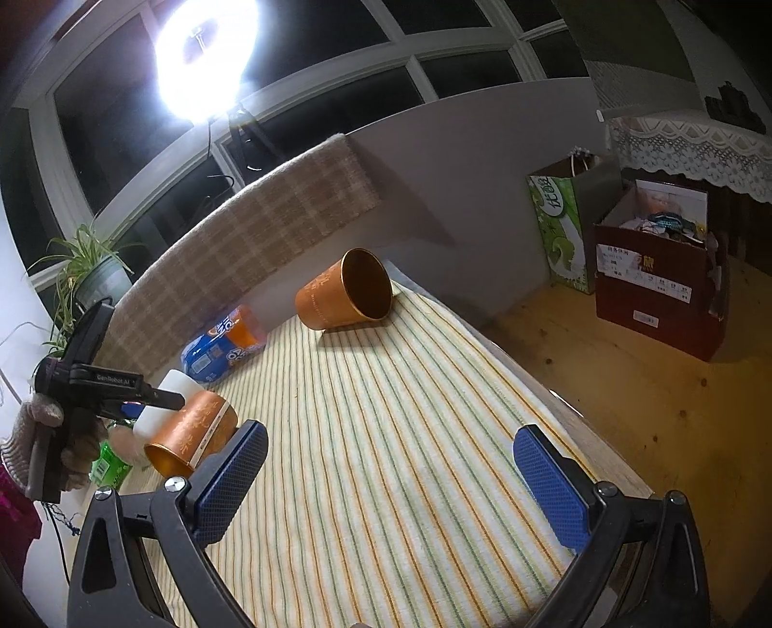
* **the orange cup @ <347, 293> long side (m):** 0.100
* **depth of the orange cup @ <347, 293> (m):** 0.254
